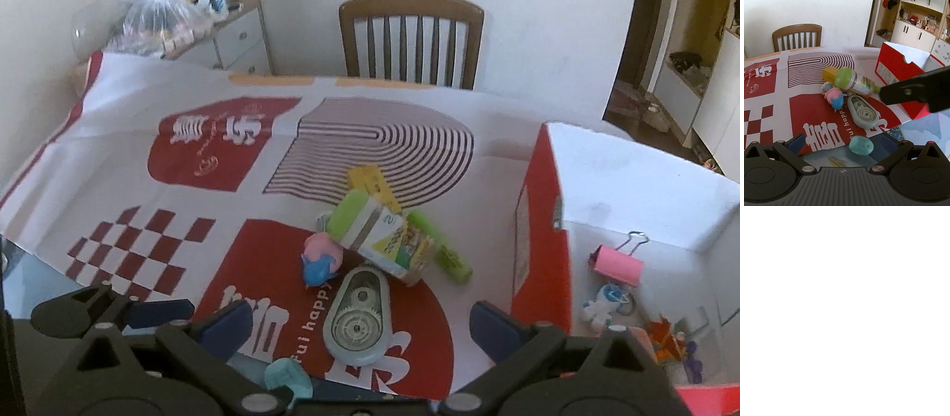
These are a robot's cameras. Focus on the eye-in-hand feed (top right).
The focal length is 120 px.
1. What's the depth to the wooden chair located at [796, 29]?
~32.4 in.
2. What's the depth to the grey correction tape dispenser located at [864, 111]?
~9.0 in.
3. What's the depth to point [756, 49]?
~30.7 in.
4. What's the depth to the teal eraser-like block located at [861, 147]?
~6.7 in.
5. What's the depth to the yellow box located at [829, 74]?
~11.1 in.
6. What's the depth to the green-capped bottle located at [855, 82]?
~9.0 in.
